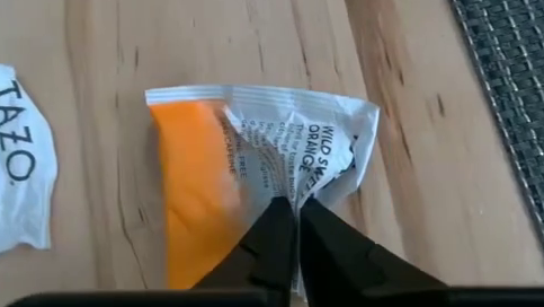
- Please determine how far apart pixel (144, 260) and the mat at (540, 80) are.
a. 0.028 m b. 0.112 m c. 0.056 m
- b. 0.112 m
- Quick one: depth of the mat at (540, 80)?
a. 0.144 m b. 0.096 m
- b. 0.096 m
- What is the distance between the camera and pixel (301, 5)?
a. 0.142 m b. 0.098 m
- b. 0.098 m
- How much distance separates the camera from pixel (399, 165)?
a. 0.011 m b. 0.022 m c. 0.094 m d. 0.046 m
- c. 0.094 m
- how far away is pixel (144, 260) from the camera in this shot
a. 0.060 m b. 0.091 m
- b. 0.091 m
